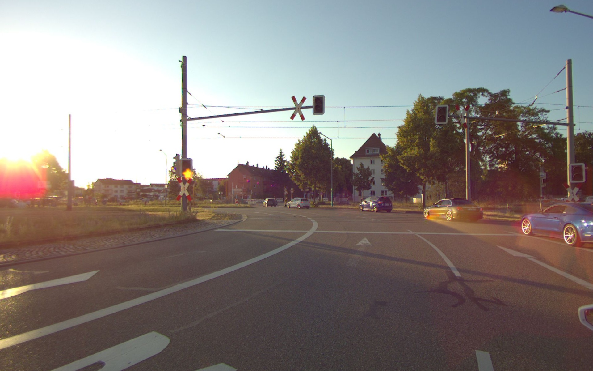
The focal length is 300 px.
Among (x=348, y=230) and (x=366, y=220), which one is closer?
(x=348, y=230)

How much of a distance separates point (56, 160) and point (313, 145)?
55412mm

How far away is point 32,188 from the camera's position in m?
62.6

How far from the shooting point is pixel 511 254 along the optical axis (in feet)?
24.7

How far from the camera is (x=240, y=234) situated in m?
10.4

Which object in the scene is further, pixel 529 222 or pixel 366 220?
pixel 366 220

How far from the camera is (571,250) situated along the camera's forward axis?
8179 mm

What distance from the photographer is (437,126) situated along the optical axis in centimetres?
3160

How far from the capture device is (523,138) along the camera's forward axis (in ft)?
127

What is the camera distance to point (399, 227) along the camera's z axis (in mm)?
13211

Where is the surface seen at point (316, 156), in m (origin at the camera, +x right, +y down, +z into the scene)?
(2.65, -4.54, 45.97)

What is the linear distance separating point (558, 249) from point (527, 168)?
129ft

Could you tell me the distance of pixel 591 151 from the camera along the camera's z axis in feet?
247

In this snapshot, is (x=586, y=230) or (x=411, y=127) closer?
(x=586, y=230)

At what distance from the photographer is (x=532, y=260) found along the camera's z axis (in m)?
6.86

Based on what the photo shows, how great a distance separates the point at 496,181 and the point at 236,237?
4416cm

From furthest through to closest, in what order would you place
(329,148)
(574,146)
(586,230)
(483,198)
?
(574,146), (329,148), (483,198), (586,230)

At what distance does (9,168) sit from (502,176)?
86.1 meters

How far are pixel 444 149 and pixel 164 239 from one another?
2841 cm

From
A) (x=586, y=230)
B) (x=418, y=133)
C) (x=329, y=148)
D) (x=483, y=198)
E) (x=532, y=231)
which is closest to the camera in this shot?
(x=586, y=230)

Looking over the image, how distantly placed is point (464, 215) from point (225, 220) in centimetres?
1449

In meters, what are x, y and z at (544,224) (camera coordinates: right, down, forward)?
(8.82, 1.26, 10.91)

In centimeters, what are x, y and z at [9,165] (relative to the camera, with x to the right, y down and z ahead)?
(-5659, -415, 5948)
